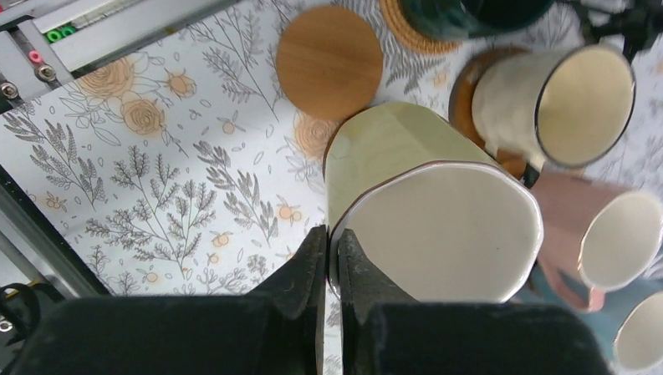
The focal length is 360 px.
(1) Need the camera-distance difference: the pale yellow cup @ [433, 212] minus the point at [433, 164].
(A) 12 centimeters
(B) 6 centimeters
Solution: B
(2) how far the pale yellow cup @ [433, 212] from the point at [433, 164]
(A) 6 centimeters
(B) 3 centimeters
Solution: A
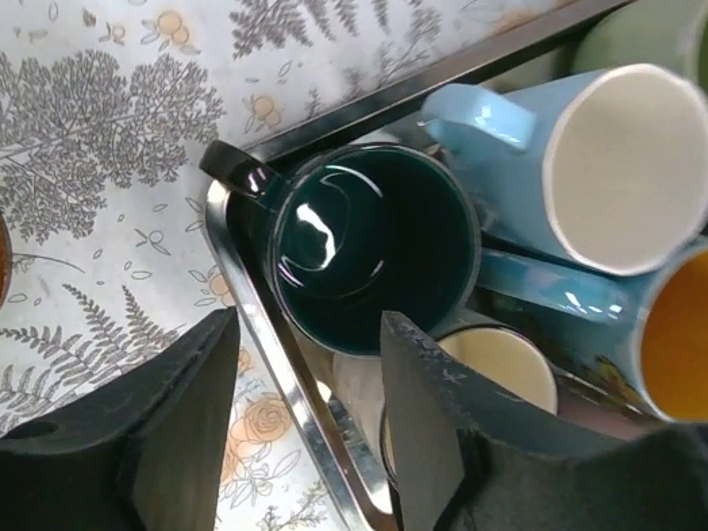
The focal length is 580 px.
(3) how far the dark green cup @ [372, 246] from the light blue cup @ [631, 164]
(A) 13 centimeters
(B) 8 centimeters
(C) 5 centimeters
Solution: A
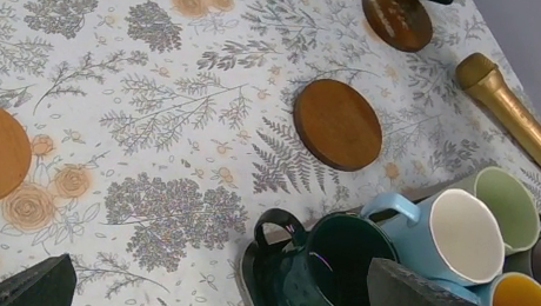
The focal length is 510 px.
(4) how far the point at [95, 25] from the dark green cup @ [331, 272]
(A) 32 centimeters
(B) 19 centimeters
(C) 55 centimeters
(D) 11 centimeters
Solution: A
